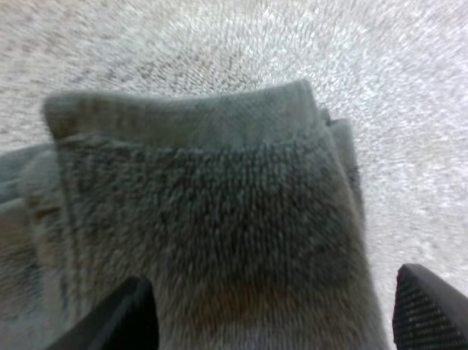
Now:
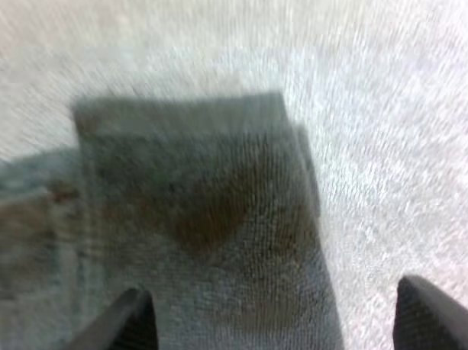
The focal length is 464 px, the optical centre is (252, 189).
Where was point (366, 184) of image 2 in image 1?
[424, 190]
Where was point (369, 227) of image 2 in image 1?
[426, 242]
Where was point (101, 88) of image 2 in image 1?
[101, 71]
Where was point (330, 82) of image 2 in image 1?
[384, 62]
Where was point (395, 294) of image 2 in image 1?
hidden
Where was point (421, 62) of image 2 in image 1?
out of view
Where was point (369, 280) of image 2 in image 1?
hidden
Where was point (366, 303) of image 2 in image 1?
hidden
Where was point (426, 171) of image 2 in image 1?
out of view
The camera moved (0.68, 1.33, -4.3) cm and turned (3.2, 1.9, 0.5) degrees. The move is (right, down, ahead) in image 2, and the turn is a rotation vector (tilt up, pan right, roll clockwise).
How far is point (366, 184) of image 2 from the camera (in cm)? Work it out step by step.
Same point in image 1: (424, 190)
Lens distortion: small
With the camera's turn undone = (424, 190) rotated by (-3.2, -1.9, -0.5) degrees = (407, 214)
Disparity in x = 407 − 366 = 41 px
Pixels from centre = 407 − 252 = 155 px
Depth = (focal length × move right − pixels from centre × move ahead) ÷ disparity = (464 × 0.68 − 155 × (-4.3)) ÷ 41 = (315.52 − (-666.5)) ÷ 41 = 982.02 ÷ 41 = 24.0 cm
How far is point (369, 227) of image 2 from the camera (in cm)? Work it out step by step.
Same point in image 1: (426, 242)
Lens distortion: small
With the camera's turn undone = (426, 242) rotated by (-3.2, -1.9, -0.5) degrees = (411, 266)
Disparity in x = 411 − 369 = 42 px
Pixels from centre = 411 − 252 = 159 px
Depth = (focal length × move right − pixels from centre × move ahead) ÷ disparity = (464 × 0.68 − 159 × (-4.3)) ÷ 42 = (315.52 − (-683.7)) ÷ 42 = 999.22 ÷ 42 = 23.8 cm
